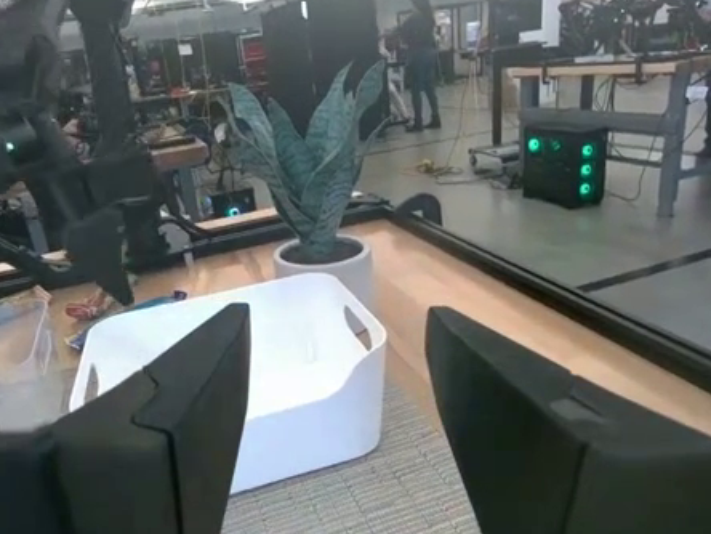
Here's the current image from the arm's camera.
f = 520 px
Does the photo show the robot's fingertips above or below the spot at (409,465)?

In the photo, the robot's fingertips are above the spot at (409,465).

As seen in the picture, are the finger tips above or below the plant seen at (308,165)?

In the picture, the finger tips are below the plant seen at (308,165).

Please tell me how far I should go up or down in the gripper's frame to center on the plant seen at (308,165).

The up/down move of the end effector in its own frame that lines it up with the plant seen at (308,165) is 3.8 cm down.

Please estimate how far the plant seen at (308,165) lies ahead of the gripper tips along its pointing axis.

About 37.5 cm, forward only.

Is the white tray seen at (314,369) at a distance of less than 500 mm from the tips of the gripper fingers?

yes

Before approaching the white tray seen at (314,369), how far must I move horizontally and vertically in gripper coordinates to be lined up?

It's 1.1 cm right and 19.2 cm down in the gripper's frame.

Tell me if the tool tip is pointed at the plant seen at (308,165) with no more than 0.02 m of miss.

no

